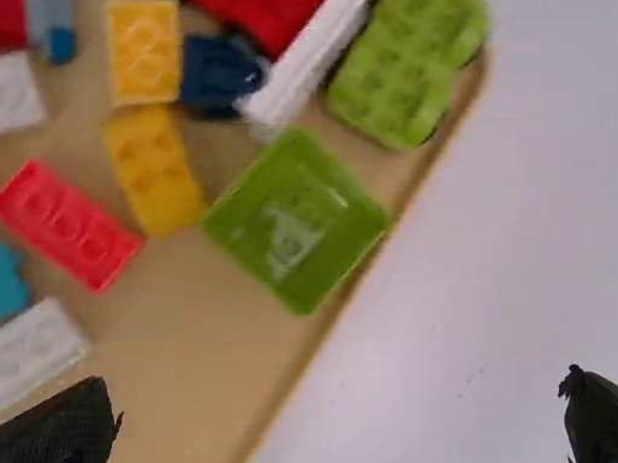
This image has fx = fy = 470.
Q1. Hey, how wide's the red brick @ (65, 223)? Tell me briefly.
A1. The red brick @ (65, 223) has a width of 0.033 m.

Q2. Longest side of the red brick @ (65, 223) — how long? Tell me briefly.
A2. Tip to tip, the red brick @ (65, 223) measures about 0.066 m.

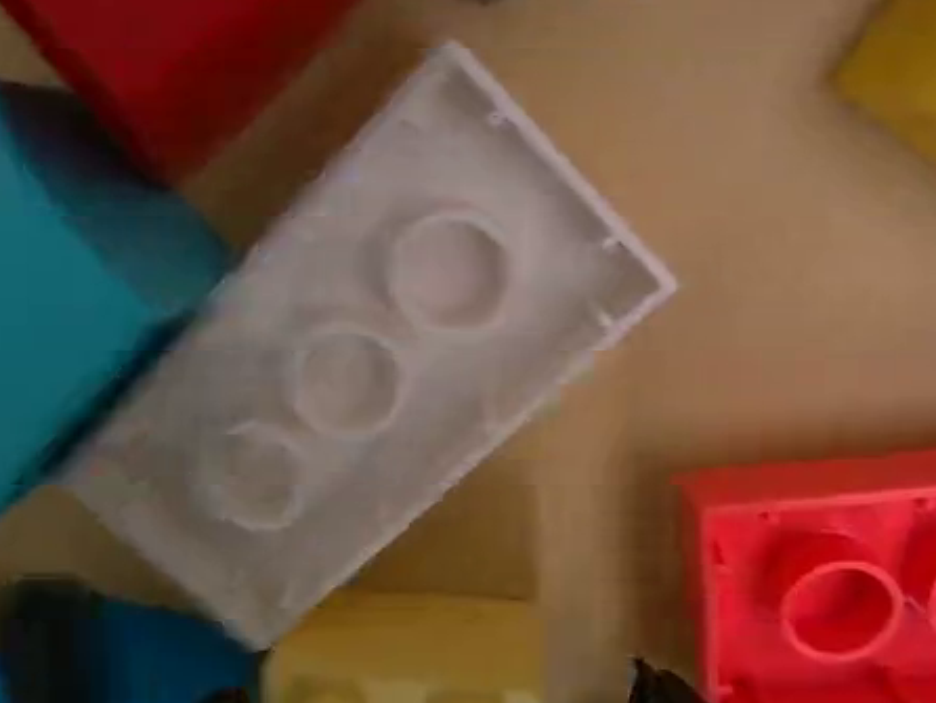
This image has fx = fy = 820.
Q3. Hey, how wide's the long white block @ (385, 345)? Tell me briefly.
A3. The long white block @ (385, 345) has a width of 0.033 m.

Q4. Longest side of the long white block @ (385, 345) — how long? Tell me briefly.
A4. Tip to tip, the long white block @ (385, 345) measures about 0.065 m.

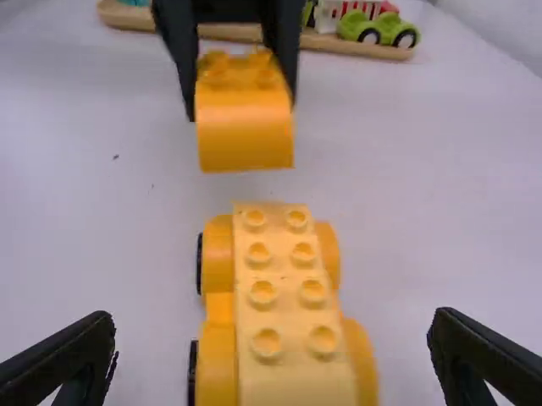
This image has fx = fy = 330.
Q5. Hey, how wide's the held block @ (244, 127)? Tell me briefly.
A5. The held block @ (244, 127) has a width of 0.032 m.

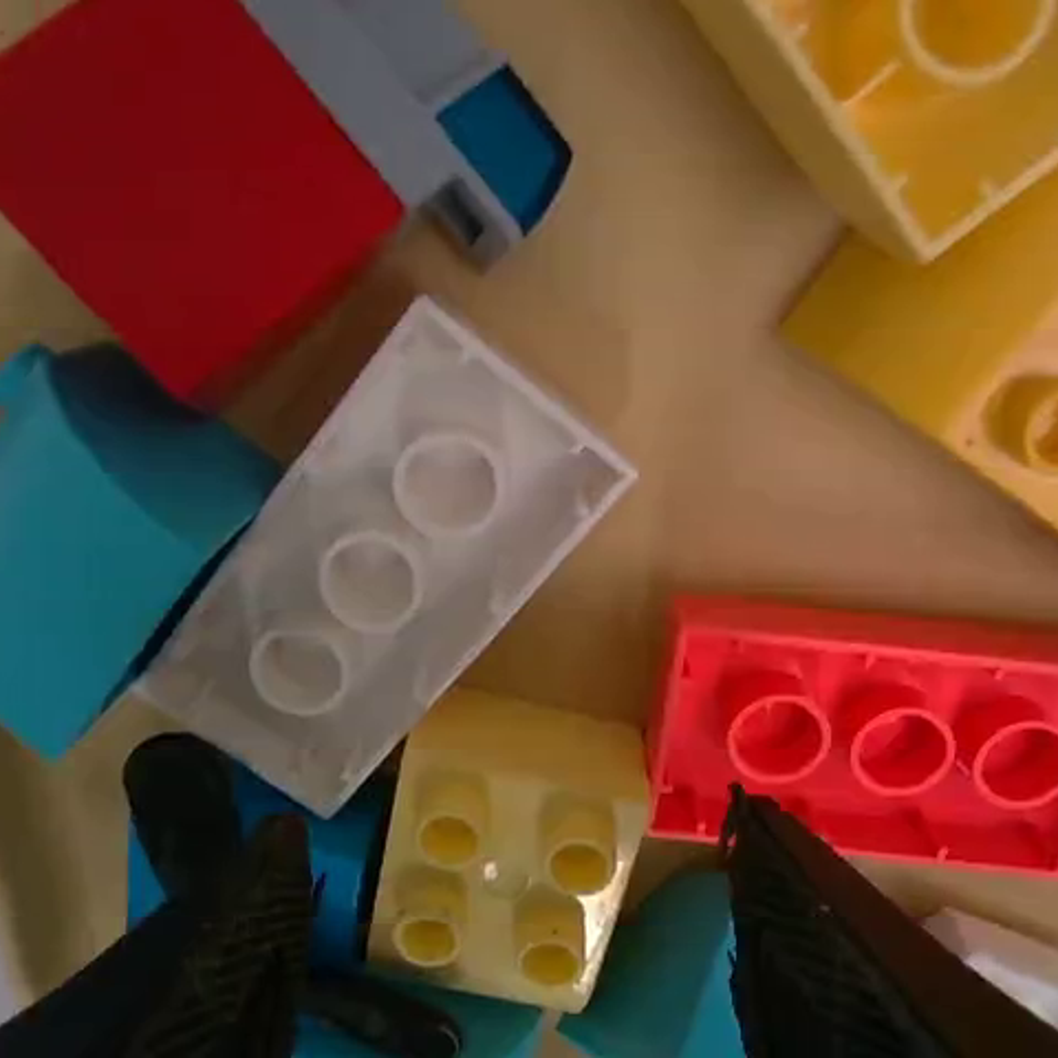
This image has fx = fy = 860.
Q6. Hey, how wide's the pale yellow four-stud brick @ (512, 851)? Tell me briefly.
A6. The pale yellow four-stud brick @ (512, 851) has a width of 0.032 m.

